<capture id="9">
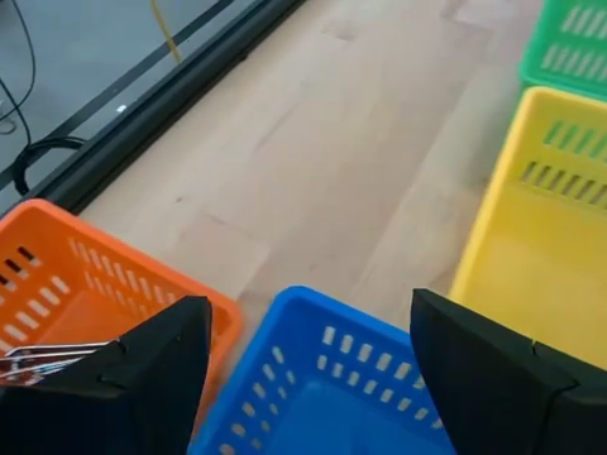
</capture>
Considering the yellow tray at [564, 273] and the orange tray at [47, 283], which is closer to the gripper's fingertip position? The orange tray.
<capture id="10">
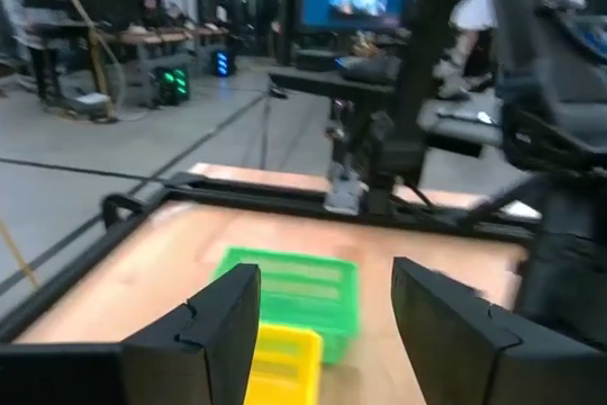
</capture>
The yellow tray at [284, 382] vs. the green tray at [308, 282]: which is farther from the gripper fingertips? The green tray.
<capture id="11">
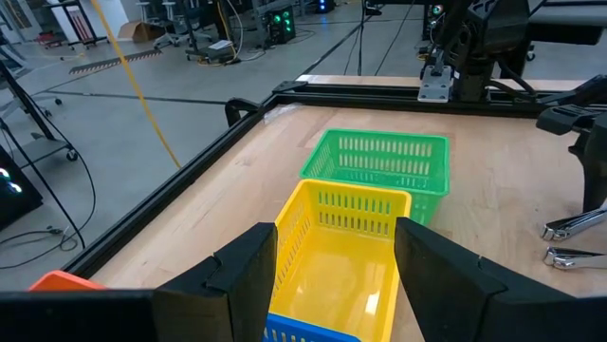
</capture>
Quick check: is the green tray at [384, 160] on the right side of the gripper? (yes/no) Yes.
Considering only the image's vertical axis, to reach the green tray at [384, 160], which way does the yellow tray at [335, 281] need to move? Up.
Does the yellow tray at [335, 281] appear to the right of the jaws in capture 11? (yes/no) Yes.
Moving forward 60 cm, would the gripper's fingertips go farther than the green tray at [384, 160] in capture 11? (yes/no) Yes.
